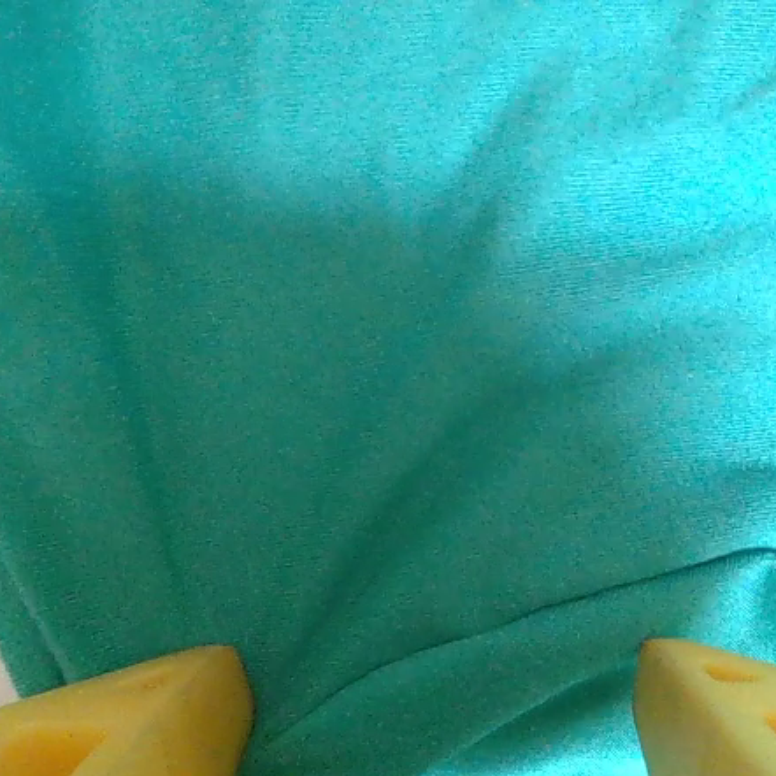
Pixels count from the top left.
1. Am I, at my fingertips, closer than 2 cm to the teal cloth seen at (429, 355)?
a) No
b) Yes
a) No
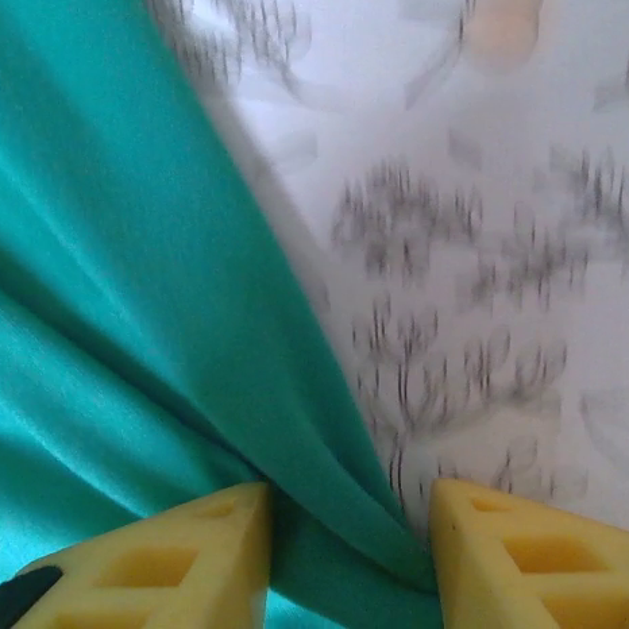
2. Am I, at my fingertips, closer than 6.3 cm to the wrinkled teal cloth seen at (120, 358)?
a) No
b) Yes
b) Yes
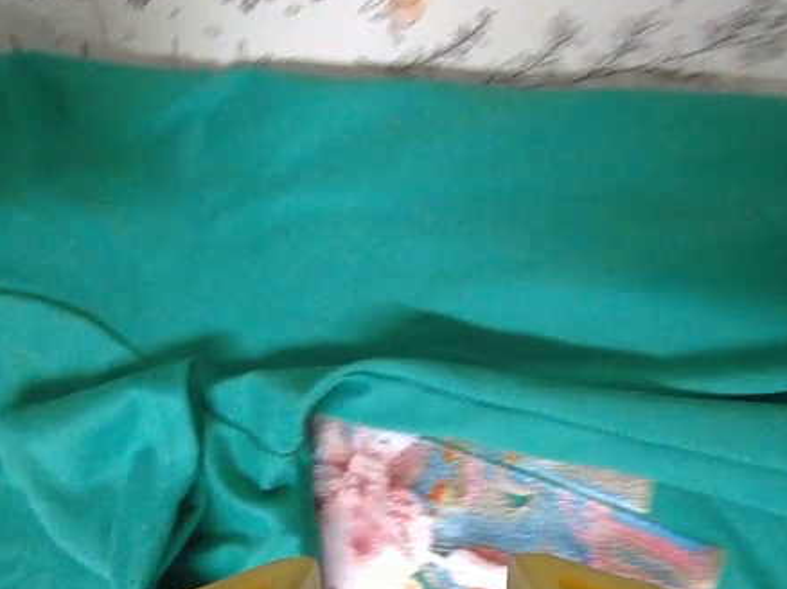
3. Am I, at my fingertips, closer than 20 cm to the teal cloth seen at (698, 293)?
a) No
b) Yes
b) Yes
